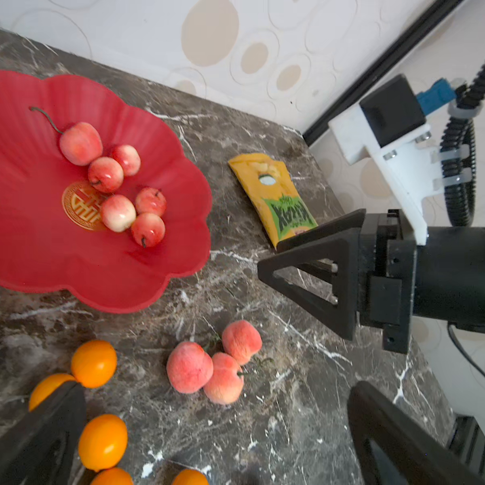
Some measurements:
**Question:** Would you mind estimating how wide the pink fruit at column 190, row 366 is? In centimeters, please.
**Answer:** 4.0 centimeters

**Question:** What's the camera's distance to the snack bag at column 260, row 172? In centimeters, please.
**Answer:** 49.7 centimeters

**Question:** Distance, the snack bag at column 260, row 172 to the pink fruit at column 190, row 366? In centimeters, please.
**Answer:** 35.4 centimeters

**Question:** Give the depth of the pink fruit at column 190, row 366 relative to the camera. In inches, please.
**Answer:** 9.5 inches

